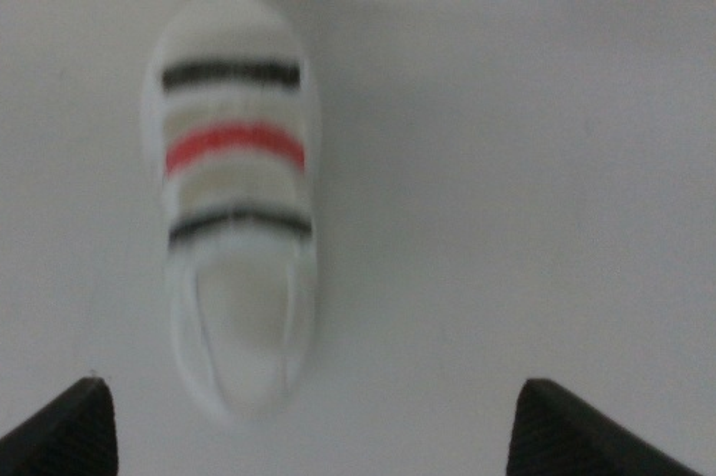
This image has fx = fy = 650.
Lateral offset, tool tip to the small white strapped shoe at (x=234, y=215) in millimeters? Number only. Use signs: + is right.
-17
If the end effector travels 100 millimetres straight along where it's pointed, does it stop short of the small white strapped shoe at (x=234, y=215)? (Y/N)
N
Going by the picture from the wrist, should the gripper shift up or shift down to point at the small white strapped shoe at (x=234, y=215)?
up
